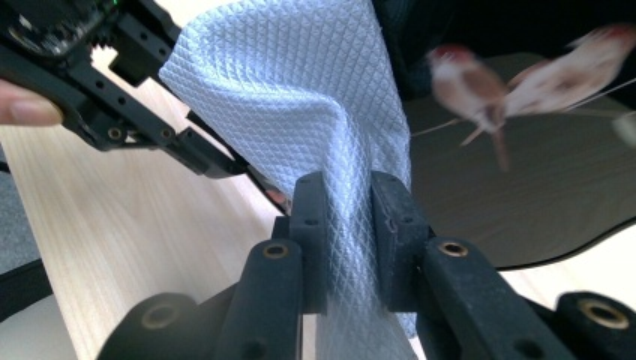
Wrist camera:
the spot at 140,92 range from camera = 29 cm
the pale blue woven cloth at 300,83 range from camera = 10 cm
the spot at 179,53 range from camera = 9 cm
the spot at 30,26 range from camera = 12 cm
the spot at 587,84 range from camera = 9 cm
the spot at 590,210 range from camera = 14 cm
